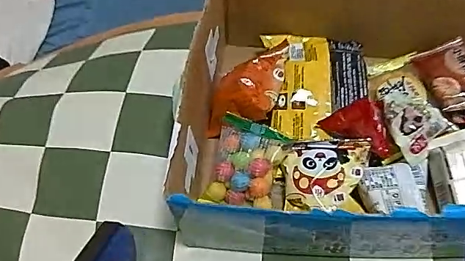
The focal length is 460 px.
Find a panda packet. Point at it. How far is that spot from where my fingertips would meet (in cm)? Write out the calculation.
Where the fingertips would meet: pixel (294, 219), depth ~ 13.1 cm
Panda packet: pixel (321, 171), depth ~ 38.3 cm
Forward = object depth - fingertip depth = 38.3 - 13.1 = 25.2 cm
Right of the fingertips ~ 2.3 cm
Down from the fingertips ~ 2.6 cm
Straight-line distance = sqrt(forward**2 + right**2 + down**2) = sqrt(25.2**2 + 2.3**2 + 2.6**2) = 25.4 cm
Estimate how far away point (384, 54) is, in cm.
58.0
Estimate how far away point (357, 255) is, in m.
0.370
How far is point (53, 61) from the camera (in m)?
0.517
